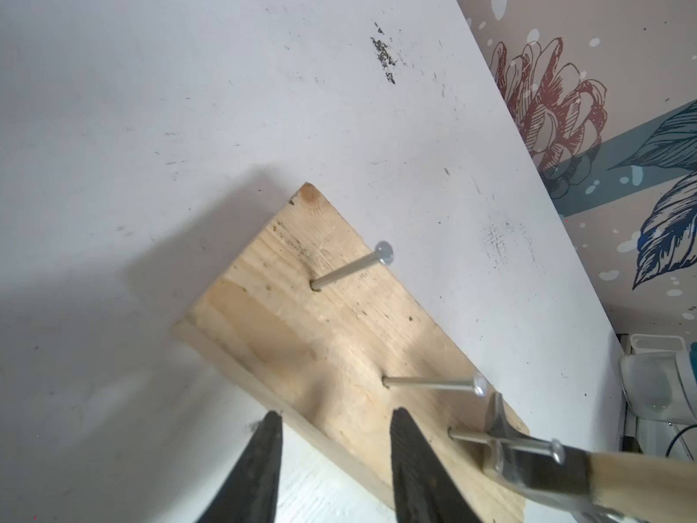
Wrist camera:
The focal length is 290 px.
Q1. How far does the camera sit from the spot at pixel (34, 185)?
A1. 10.6 cm

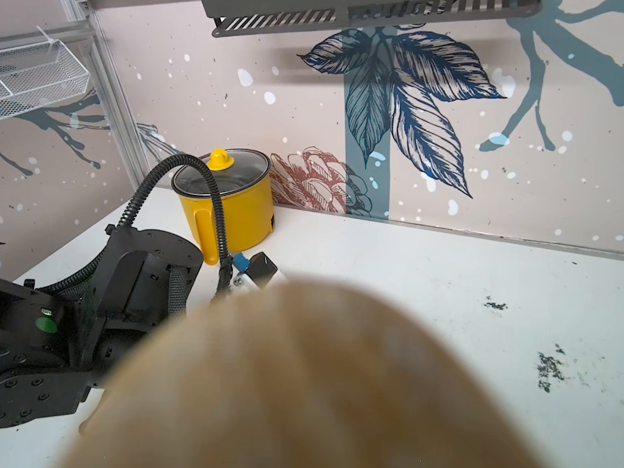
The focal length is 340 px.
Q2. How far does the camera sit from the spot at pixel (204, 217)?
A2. 51.4 cm

